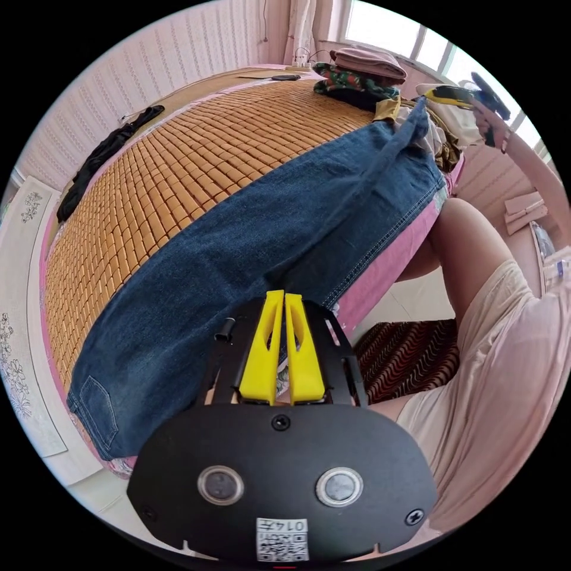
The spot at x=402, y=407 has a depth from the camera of 0.170 metres.
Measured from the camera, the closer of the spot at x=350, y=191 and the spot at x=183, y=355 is the spot at x=183, y=355.
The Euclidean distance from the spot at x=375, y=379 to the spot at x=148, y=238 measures 0.606 metres.
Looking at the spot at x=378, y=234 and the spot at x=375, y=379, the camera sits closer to the spot at x=378, y=234.
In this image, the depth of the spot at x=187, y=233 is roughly 0.206 metres.
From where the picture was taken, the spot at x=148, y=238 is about 0.215 metres away.
